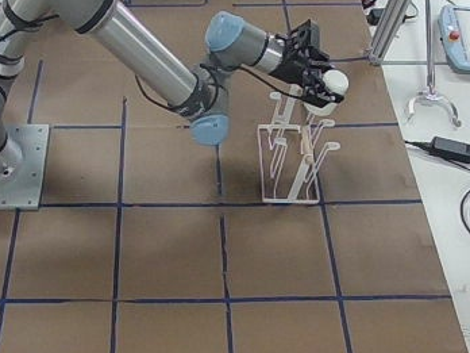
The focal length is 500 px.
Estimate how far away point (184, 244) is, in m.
1.13
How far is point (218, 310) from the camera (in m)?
1.05
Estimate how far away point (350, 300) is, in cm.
105.8
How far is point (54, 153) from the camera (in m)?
1.26
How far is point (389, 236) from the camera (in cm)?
113.3
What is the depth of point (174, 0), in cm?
155.8
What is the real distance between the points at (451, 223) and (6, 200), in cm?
108.9
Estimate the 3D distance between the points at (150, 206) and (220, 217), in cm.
16.8
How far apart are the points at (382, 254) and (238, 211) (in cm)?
33.4
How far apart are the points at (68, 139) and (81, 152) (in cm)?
5.3
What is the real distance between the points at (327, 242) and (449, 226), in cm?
35.1
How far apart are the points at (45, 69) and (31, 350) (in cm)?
79.9
